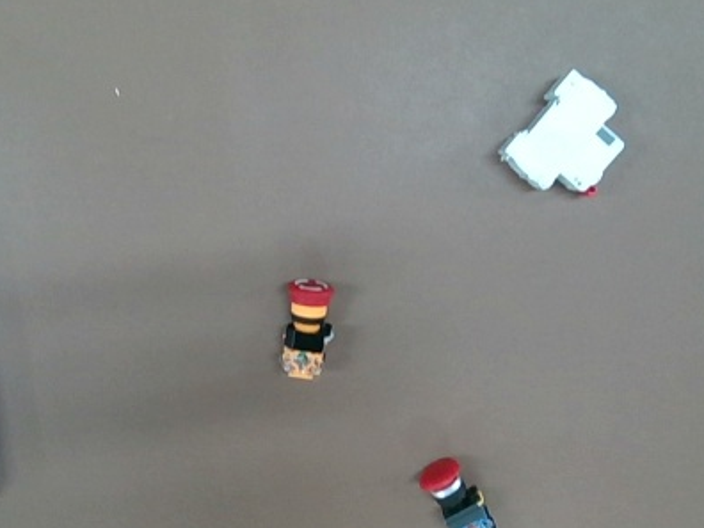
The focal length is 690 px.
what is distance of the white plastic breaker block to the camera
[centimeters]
Estimated at 50.2 centimeters.
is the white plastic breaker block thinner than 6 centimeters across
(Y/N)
N
